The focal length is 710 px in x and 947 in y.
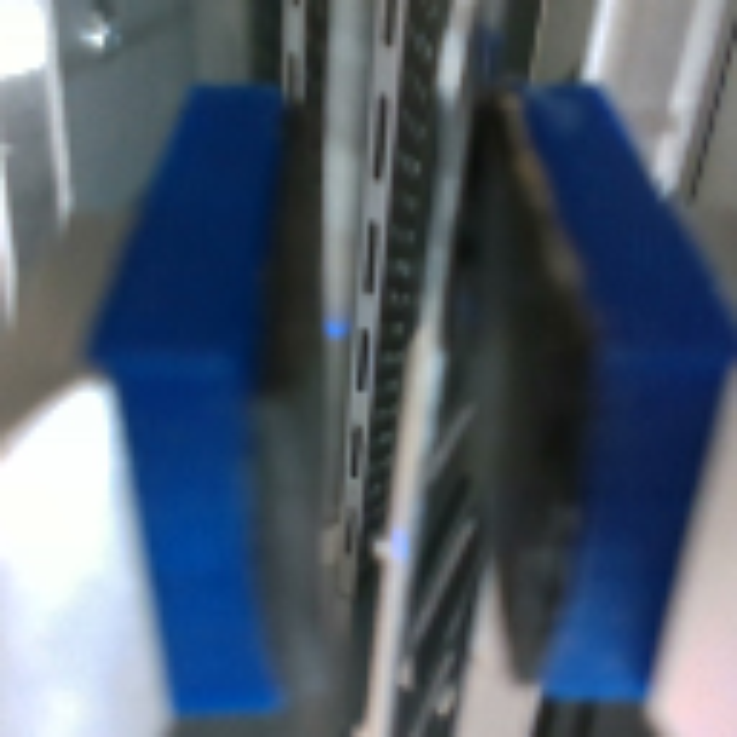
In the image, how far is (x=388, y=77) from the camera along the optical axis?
18.9 centimetres

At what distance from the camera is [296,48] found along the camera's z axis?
195mm
